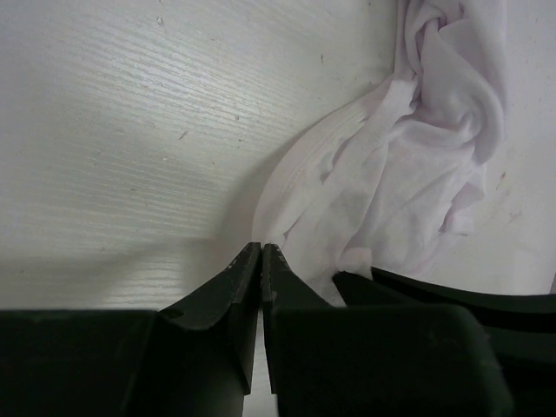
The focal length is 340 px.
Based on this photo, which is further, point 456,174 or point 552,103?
point 552,103

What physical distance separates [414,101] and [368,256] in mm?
108

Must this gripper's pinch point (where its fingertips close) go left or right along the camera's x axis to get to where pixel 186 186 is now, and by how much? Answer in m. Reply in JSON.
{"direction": "left", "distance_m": 0.035}

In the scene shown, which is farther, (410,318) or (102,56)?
(102,56)

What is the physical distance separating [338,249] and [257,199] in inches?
2.52

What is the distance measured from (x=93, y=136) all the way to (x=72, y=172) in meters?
0.016

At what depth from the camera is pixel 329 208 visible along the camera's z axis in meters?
0.202

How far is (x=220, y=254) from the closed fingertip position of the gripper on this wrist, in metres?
0.034

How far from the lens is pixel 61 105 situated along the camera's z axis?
0.121 meters

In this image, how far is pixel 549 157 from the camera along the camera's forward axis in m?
0.464

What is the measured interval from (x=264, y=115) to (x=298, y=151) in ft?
0.090

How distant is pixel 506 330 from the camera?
0.499ft

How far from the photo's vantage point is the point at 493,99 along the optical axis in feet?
0.657

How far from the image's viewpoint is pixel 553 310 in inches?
6.03

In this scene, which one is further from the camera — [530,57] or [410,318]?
[530,57]

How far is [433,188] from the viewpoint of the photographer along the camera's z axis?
23.0cm

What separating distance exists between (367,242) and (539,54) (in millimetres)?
332

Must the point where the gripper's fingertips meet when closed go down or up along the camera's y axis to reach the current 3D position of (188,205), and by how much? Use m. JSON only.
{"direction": "up", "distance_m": 0.020}

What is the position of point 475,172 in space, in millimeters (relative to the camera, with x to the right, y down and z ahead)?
(154, -31, 253)

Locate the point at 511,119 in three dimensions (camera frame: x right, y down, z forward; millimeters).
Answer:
(256, -100, 358)

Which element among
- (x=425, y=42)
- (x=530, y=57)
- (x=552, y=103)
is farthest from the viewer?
(x=552, y=103)

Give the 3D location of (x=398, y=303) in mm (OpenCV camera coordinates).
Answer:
(68, 49, 181)

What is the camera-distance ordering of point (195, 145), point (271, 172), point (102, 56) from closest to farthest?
point (102, 56) < point (195, 145) < point (271, 172)

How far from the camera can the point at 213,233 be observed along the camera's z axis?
170mm

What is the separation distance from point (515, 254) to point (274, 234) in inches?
17.54

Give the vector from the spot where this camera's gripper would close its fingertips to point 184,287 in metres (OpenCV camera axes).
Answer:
(-0.038, 0.020, 0.018)

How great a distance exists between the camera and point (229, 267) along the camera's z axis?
112 millimetres
